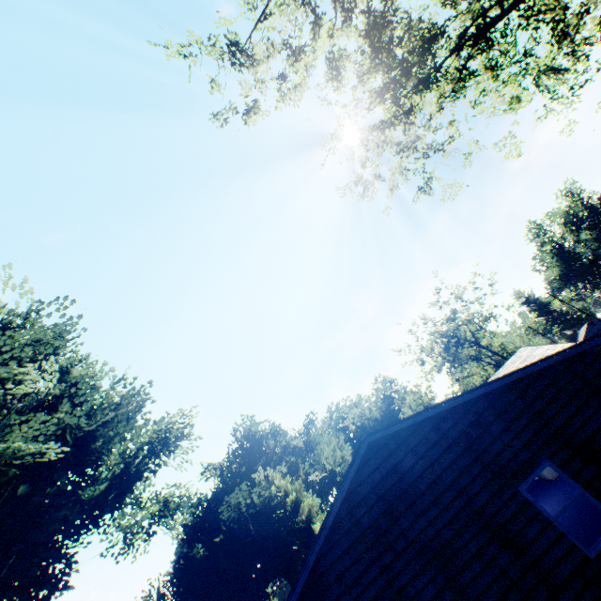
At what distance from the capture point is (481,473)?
25.4ft

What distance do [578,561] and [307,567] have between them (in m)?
6.14

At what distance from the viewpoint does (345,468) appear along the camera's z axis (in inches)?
1729

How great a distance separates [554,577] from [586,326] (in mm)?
82368

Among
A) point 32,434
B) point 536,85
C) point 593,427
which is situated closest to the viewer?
point 593,427

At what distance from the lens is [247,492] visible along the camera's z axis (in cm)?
3925

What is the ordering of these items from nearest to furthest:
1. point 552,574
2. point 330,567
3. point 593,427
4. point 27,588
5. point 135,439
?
point 552,574
point 593,427
point 330,567
point 27,588
point 135,439

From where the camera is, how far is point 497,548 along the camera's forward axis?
277 inches

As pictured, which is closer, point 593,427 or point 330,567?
point 593,427

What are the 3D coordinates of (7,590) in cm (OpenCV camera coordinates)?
(-1834, 1811, 1878)

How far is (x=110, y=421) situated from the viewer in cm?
2606

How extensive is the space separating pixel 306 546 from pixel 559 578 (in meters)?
31.3

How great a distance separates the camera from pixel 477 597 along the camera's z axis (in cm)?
681

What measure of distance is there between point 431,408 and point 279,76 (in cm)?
1245

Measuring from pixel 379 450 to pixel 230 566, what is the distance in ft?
121

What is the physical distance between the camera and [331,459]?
42.5 metres

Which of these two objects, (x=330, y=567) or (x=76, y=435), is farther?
(x=76, y=435)

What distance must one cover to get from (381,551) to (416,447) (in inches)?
108

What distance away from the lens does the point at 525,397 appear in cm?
805

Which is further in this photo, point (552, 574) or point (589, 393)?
point (589, 393)

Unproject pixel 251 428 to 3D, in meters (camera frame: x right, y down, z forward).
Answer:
(-8.18, 21.27, 49.88)

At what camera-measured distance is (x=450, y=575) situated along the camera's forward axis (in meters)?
7.14

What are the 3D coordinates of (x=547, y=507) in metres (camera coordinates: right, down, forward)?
(12.01, 10.09, 14.64)
